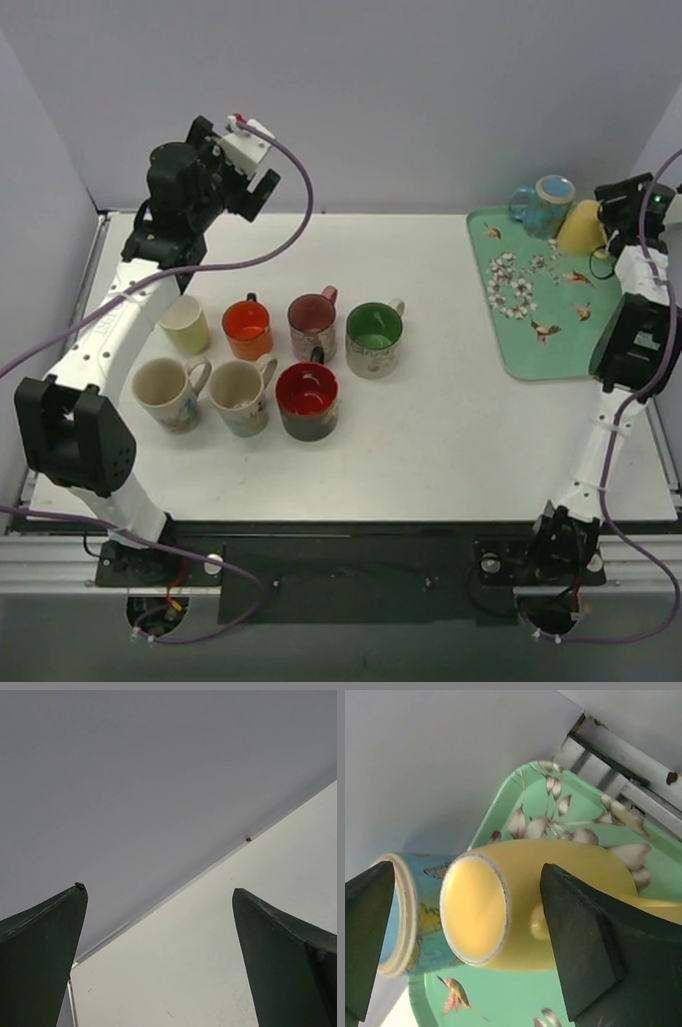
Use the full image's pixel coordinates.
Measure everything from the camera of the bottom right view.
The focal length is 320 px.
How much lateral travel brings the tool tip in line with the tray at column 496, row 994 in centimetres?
right 2.3 centimetres
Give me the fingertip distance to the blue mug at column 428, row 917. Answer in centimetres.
5.2 centimetres
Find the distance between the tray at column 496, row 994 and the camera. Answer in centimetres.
28.1 centimetres
